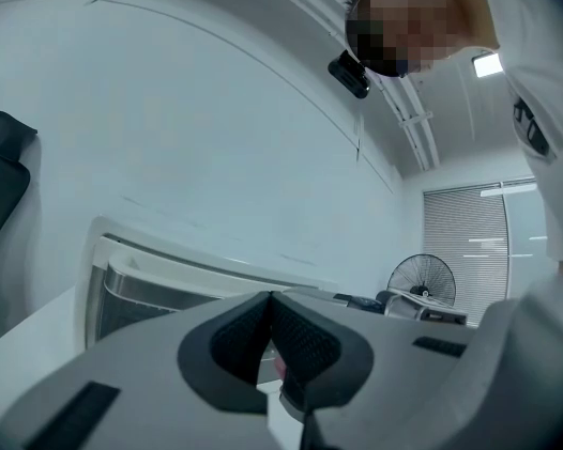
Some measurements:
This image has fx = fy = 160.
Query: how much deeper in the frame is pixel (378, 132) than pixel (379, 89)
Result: roughly 0.602 m
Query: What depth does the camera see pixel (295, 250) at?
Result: roughly 0.856 m
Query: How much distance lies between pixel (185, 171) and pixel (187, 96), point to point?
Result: roughly 0.365 m
